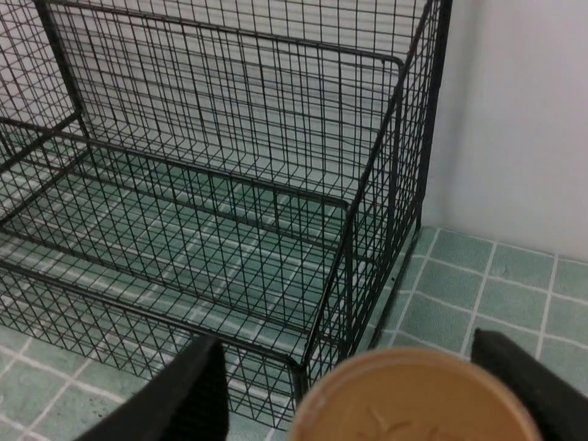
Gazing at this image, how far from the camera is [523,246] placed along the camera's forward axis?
0.467 meters

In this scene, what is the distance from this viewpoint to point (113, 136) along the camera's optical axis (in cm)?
60.6

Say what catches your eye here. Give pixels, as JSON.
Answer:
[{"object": "gold cap", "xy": [414, 398]}, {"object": "black wire rack", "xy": [171, 184]}]

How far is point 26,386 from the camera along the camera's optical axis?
398 mm

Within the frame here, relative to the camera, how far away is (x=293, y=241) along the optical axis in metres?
0.483

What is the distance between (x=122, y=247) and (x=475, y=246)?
0.307 m

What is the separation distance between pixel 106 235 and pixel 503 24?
0.370 m

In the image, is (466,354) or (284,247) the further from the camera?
(284,247)

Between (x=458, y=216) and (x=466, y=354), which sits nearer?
(x=466, y=354)

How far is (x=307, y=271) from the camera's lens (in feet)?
1.490

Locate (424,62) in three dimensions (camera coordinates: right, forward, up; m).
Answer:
(0.085, 0.360, 0.103)

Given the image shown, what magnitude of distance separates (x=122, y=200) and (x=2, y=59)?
0.650 ft

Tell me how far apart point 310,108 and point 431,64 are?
4.99 inches

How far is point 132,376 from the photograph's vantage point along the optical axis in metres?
0.394

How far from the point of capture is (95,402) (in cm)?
38.1

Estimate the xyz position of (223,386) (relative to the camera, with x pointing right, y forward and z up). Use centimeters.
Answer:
(-1.4, 11.5, -3.4)

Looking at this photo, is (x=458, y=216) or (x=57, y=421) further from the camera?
(x=458, y=216)

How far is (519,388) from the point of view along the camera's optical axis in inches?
3.43
